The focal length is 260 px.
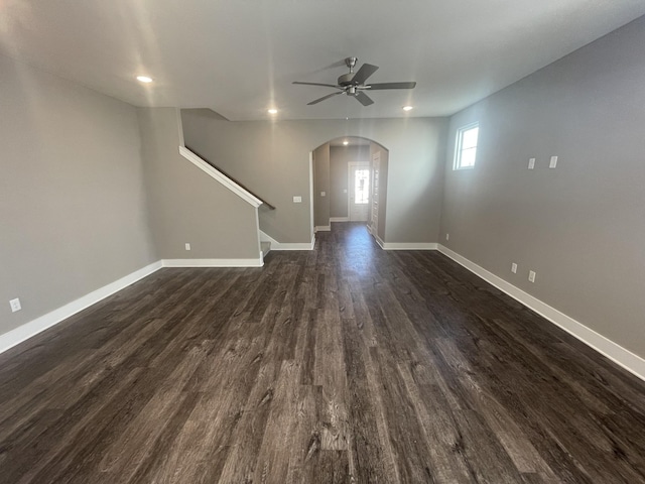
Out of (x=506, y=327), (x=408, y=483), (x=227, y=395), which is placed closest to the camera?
(x=408, y=483)

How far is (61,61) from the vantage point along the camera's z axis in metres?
2.57

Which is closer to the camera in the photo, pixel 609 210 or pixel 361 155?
pixel 609 210

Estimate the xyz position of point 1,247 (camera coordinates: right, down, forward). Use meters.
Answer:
(-2.99, 0.05, 2.46)

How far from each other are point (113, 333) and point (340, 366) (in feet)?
7.79

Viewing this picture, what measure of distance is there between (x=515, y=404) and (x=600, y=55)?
9.97 ft

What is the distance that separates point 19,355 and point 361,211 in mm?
8947

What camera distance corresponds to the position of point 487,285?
12.6ft

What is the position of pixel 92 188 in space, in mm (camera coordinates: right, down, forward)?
(-2979, -697, 3404)

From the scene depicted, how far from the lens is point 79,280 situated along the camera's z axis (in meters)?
3.20

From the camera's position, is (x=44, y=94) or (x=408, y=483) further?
(x=44, y=94)

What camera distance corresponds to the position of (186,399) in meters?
1.88

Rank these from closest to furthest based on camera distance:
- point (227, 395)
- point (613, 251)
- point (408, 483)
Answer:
1. point (408, 483)
2. point (227, 395)
3. point (613, 251)

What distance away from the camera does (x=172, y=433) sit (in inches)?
64.1

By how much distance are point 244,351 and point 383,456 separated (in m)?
1.43

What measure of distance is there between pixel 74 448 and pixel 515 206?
4701 millimetres

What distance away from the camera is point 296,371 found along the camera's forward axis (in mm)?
2152

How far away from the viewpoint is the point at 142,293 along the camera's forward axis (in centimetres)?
368

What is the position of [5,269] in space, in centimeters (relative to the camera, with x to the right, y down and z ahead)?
(-298, 26, 248)

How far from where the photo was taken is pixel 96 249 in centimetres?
344

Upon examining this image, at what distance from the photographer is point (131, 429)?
1.66 metres

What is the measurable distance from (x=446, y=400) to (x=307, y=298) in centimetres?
197

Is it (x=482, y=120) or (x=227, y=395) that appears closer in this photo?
(x=227, y=395)
